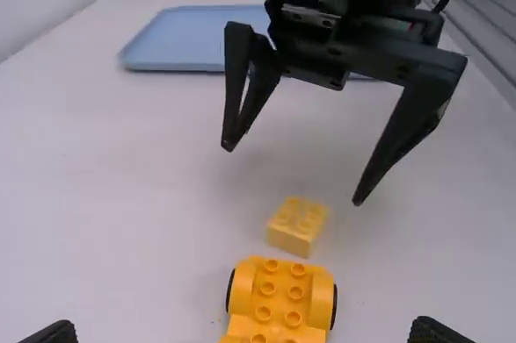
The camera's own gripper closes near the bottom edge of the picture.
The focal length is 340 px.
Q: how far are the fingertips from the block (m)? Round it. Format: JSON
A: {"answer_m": 0.15}
